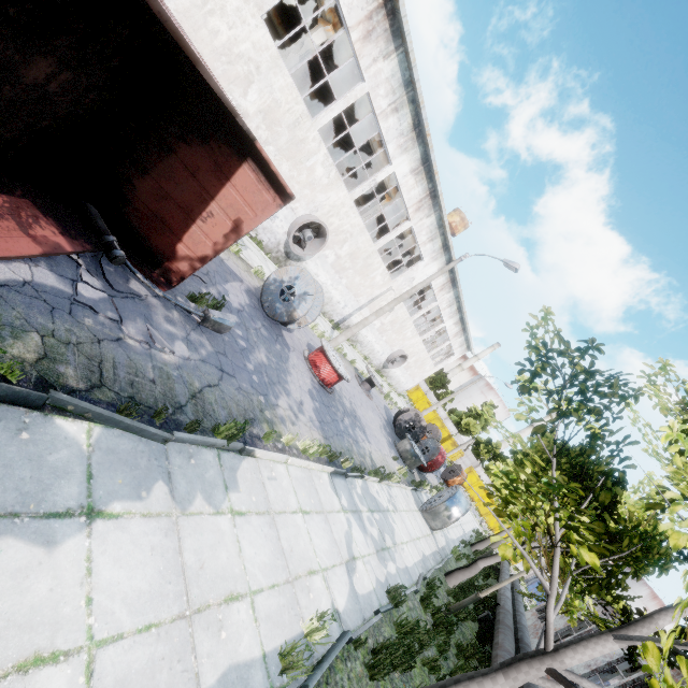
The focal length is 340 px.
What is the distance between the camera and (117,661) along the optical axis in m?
2.74

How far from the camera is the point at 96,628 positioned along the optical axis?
2.74 metres

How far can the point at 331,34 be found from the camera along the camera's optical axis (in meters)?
14.5

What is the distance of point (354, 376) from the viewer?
68.6 feet

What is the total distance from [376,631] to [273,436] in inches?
160

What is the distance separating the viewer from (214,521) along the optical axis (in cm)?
446

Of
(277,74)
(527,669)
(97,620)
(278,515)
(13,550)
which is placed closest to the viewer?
(13,550)

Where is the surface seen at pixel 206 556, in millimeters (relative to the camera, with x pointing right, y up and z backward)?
(-1608, -2490, -4035)

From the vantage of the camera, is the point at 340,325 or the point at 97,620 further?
the point at 340,325

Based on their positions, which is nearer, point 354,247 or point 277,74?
point 277,74

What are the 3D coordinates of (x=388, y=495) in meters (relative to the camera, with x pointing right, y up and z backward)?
(1.62, -5.47, -12.45)

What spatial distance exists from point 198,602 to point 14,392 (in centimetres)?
273

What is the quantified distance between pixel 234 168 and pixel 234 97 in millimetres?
9316

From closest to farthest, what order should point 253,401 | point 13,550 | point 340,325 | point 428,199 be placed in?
point 13,550 < point 253,401 < point 428,199 < point 340,325

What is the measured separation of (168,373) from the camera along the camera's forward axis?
5395 millimetres

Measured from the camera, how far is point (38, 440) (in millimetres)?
3170

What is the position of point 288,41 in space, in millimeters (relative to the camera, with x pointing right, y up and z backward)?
(-3910, 21374, -24297)

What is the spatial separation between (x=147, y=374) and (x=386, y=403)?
74.8ft

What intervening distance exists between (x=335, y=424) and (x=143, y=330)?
24.9 feet

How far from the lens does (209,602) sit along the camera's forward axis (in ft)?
12.1

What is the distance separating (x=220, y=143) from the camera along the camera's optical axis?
5.68m

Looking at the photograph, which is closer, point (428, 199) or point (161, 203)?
point (161, 203)

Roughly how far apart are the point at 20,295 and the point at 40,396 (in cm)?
146
